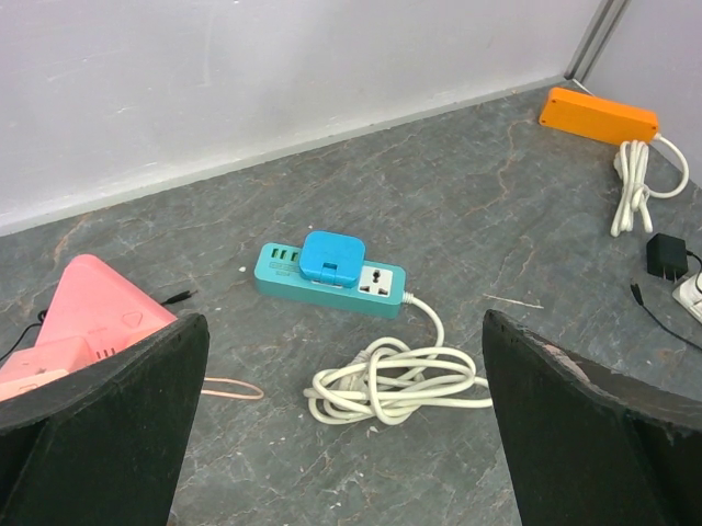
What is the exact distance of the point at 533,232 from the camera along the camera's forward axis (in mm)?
599

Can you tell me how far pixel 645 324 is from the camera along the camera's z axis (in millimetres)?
537

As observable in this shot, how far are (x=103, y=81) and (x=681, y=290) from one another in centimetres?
68.1

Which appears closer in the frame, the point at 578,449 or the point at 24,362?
the point at 578,449

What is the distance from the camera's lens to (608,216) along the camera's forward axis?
2.055 feet

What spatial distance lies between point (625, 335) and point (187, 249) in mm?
504

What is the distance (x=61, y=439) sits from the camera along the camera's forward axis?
7.3 cm

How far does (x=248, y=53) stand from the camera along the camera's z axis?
1.761 ft

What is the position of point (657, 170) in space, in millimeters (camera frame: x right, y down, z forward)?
(445, -135, 685)

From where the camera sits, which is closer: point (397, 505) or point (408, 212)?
point (397, 505)

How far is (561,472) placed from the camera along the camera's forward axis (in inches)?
3.73

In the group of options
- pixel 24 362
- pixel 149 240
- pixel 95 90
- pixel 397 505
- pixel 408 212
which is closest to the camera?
pixel 24 362

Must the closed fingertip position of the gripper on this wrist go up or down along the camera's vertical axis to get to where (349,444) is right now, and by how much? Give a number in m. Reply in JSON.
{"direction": "down", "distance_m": 0.149}

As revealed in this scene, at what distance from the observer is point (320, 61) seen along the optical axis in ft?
1.930

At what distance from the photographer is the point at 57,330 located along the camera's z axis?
1.326 feet

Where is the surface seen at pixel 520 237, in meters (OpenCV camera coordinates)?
(0.211, -0.032, 0.593)

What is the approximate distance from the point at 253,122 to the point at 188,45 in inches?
5.20

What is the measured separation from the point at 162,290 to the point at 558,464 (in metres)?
0.482

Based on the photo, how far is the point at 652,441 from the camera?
0.220 feet

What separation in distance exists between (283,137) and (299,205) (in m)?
0.118

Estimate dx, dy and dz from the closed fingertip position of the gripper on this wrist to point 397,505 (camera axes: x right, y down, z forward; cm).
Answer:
(4.3, 19.3, 26.3)

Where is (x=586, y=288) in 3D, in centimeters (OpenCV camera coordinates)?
(27.7, 3.0, 55.8)

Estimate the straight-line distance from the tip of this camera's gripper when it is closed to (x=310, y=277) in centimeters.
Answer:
34.1

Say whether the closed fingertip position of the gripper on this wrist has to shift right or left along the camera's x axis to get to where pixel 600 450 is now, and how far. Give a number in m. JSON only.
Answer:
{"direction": "right", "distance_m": 0.045}

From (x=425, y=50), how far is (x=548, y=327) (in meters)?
0.402

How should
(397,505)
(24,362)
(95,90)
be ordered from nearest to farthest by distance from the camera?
(24,362)
(397,505)
(95,90)

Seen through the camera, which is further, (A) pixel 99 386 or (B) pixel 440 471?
(B) pixel 440 471
